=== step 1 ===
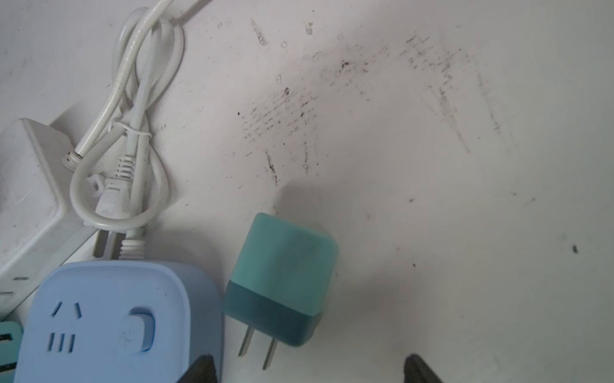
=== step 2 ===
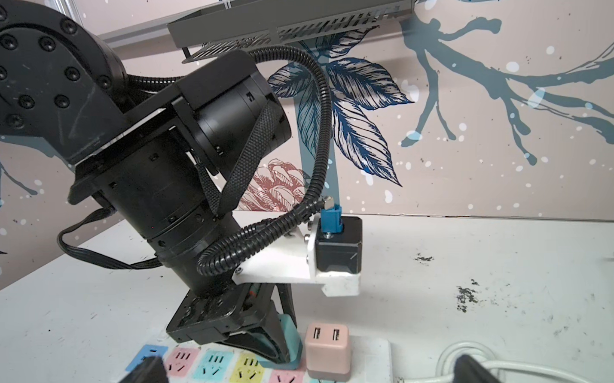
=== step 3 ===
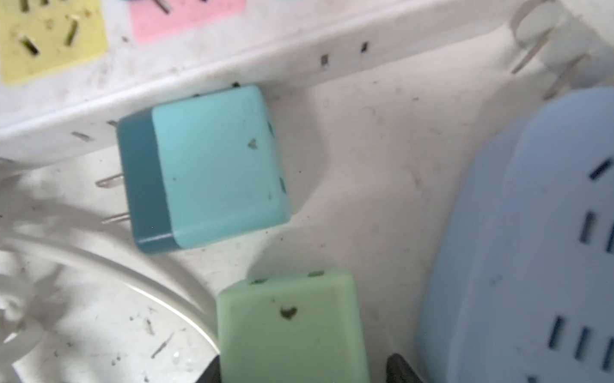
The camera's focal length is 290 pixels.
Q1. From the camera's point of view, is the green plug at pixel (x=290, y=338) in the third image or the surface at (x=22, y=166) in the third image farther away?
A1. surface at (x=22, y=166) in the third image

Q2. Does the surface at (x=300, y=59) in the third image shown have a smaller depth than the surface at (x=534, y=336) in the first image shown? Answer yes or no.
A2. yes

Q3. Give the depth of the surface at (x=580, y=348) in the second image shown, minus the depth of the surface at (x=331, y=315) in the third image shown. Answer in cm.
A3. 22.3

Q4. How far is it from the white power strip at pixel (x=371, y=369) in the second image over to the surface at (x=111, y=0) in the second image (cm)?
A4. 89.8

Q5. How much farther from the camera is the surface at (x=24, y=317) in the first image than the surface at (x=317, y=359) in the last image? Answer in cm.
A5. 11.4

